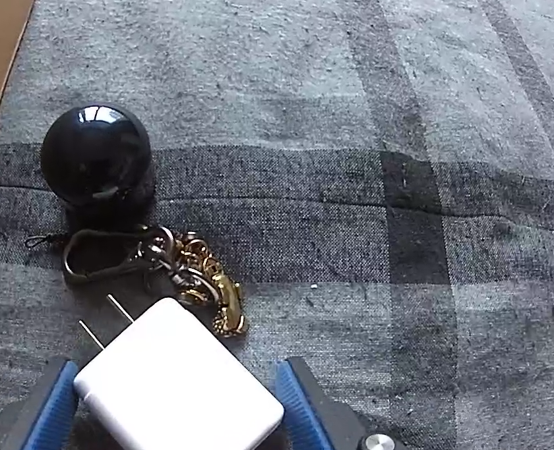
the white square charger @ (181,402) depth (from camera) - 0.101 m
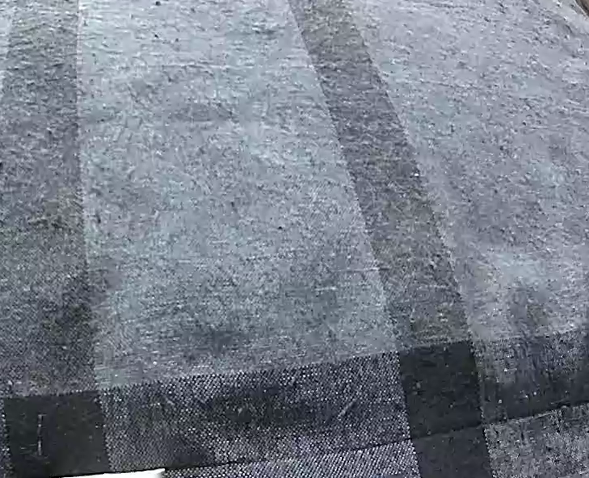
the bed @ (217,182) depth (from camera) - 0.156 m
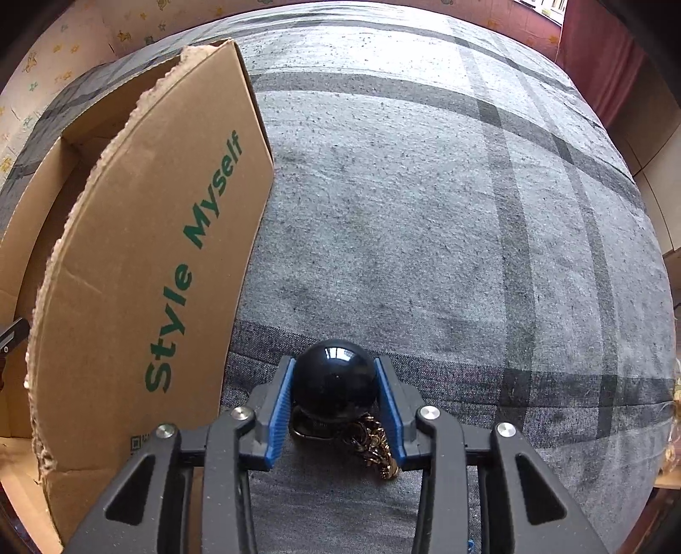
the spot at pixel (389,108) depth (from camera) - 0.207 m
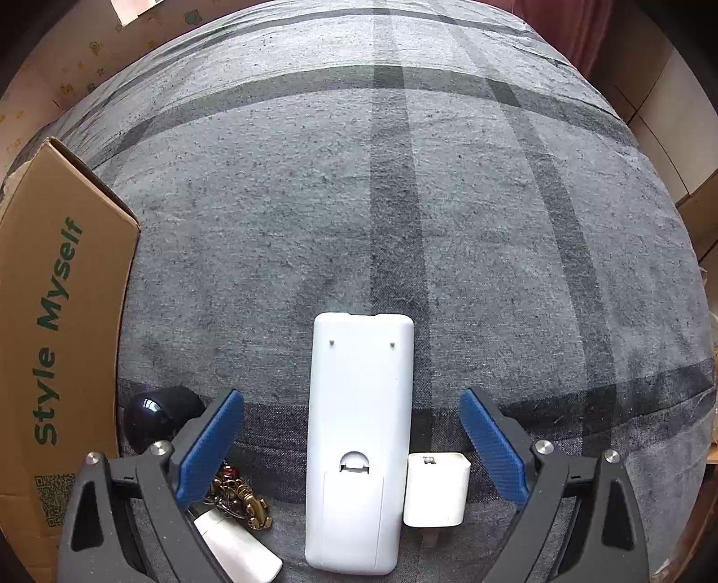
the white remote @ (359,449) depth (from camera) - 0.105 m
